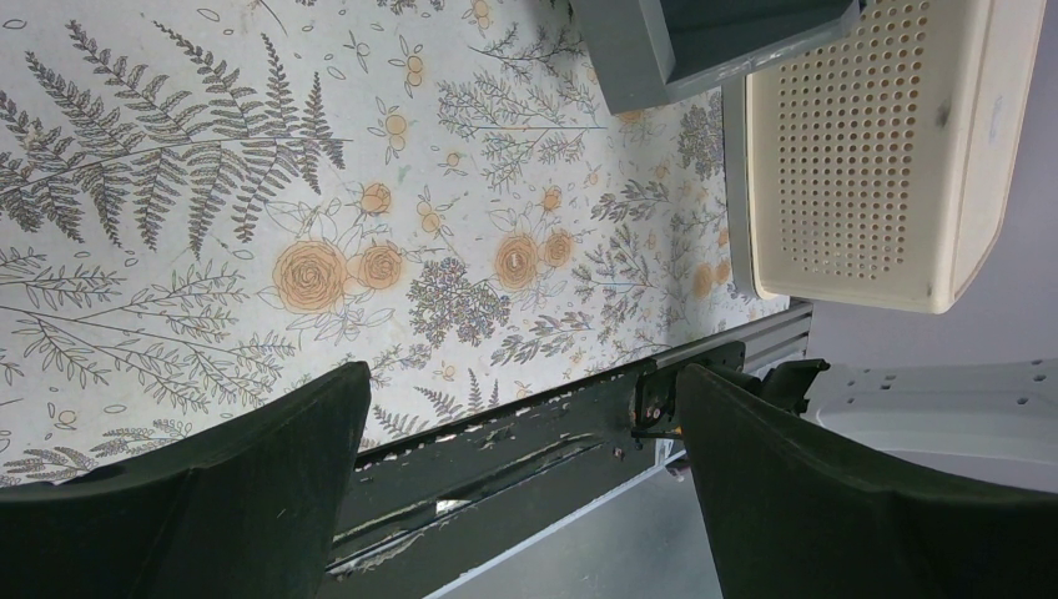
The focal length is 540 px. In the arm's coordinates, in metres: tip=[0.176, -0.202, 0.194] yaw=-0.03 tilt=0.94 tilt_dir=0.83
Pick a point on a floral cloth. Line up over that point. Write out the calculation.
Floral cloth: pixel (328, 181)
Where the gripper would land: (292, 282)
Offset right in the image ≈ 0.023 m
Offset up in the image ≈ 0.053 m
Image right, in the arm's axes = (cos(yaw), sin(yaw)) = (cos(-0.03), sin(-0.03)) = (1.000, -0.030)
Image up, in the arm's axes = (-sin(yaw), cos(yaw)) = (0.030, 1.000)
Move = offset right × image right + offset up × image up = 0.023 × (1.000, -0.030) + 0.053 × (0.030, 1.000) = (0.025, 0.052) m
New position = tip + move = (0.176, -0.202) + (0.025, 0.052) = (0.201, -0.150) m
Distance to move = √(0.025² + 0.052²) = 0.058 m
Lined up before moving (within 0.02 m)? 0.058 ≥ 0.02, so no
